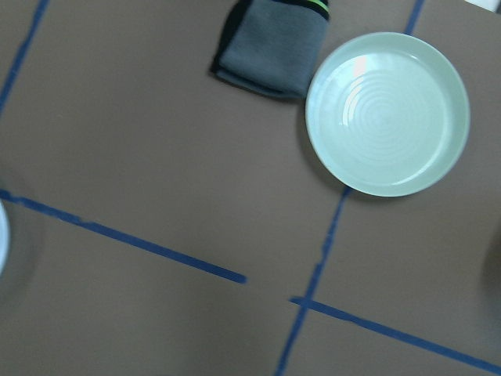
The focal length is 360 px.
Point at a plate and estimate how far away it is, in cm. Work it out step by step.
Location: (388, 106)
Endpoints: (387, 32), (387, 196)
Size in the image = 196 - 32 = 164 px
Actual size ≈ 19.2 cm
Distance = focal length · actual size / size in the image = 360 · 19.2 / 164 = 42.1 cm
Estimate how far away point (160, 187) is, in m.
0.406
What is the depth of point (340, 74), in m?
0.422
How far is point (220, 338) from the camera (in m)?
0.403
